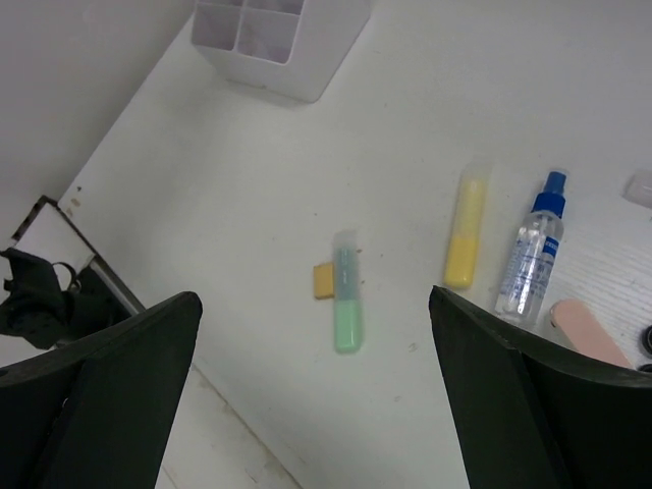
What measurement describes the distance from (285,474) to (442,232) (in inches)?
10.40

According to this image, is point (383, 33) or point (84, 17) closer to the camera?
point (383, 33)

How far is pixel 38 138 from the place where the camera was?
649 millimetres

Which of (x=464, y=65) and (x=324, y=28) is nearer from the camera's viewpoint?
(x=464, y=65)

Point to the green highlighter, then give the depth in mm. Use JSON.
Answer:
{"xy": [346, 306], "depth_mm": 378}

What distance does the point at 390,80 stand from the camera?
0.456 meters

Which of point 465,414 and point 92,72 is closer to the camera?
point 465,414

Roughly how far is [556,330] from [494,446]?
0.237 m

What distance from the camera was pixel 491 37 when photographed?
1.371 feet

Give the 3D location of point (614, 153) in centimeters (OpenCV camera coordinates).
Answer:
(23.9, -7.8, 33.2)

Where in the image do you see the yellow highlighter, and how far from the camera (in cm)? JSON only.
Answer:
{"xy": [466, 239], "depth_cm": 34.9}

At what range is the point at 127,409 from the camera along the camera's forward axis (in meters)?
0.096

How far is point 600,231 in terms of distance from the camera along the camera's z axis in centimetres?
31.8

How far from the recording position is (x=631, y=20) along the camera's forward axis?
36.1 centimetres

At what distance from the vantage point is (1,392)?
60mm

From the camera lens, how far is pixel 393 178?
1.359 feet

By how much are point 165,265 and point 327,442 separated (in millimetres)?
303

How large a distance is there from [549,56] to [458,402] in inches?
15.47

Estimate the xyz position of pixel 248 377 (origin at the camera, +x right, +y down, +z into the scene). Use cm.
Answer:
(-8.2, 13.4, 41.3)
